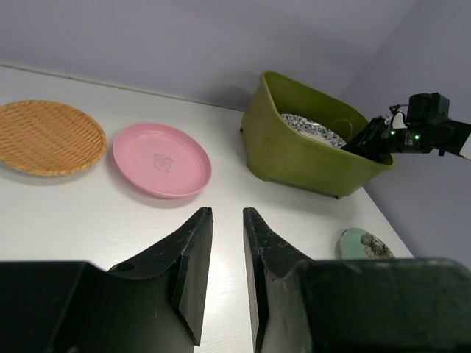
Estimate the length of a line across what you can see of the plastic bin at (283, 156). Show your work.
Real size ≈ 36.2 cm
Opposite edges: (244, 115), (377, 174)
Size in the image = sqrt((377 - 244)^2 + (174 - 115)^2) = 145 px
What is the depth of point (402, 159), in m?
0.852
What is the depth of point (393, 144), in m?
0.616
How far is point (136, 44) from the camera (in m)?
0.644
